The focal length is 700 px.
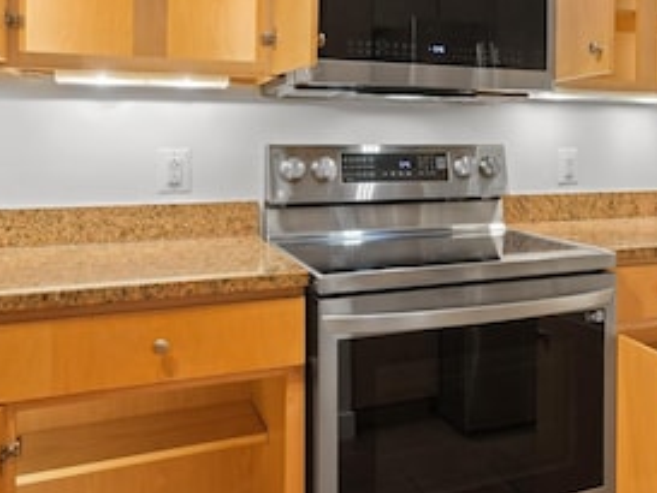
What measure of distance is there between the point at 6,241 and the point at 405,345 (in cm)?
110

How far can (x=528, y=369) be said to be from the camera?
5.63 feet

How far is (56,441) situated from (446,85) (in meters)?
1.32

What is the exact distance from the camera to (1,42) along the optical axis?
1.67 metres

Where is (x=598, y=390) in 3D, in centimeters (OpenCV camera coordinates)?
(71, 38, 178)

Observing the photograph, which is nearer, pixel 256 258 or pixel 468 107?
pixel 256 258

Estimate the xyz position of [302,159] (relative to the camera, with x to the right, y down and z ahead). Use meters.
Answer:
(-0.07, -0.26, 2.08)

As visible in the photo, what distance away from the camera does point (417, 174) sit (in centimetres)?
215

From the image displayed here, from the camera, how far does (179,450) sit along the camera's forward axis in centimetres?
167

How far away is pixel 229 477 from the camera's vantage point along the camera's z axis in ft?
6.87

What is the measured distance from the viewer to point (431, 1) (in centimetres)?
182

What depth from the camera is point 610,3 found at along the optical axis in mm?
1735

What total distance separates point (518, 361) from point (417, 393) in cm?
27

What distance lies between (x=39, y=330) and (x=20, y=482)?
0.33 metres

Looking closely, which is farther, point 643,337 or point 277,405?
point 643,337

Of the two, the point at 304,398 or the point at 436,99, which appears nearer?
the point at 304,398

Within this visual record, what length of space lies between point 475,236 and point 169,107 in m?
0.97

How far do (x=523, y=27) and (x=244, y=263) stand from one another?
1.03m

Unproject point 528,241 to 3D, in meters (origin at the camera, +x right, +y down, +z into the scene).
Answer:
(0.58, -0.01, 1.96)

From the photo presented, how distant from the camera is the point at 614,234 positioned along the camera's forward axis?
2110 millimetres

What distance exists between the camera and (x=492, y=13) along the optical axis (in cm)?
188
